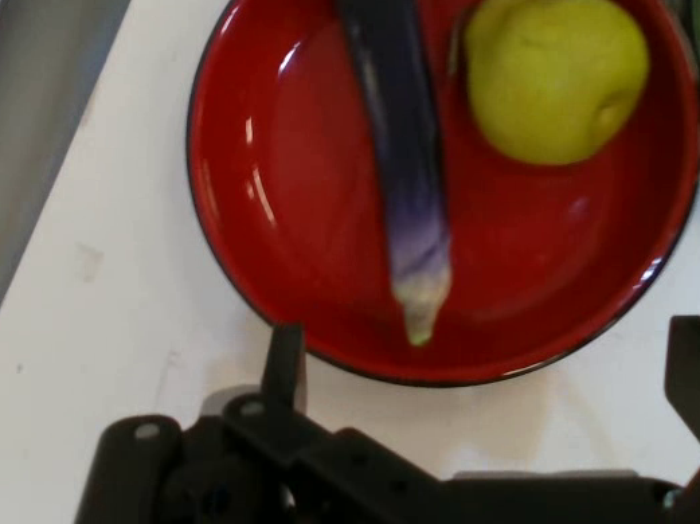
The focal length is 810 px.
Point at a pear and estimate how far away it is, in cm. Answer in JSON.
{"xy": [555, 74], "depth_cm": 33.9}
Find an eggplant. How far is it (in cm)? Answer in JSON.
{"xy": [397, 133], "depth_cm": 38.5}
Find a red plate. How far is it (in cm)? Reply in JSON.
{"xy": [290, 187], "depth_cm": 43.0}
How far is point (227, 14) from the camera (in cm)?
41.4
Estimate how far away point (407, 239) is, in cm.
37.7
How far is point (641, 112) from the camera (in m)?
0.382
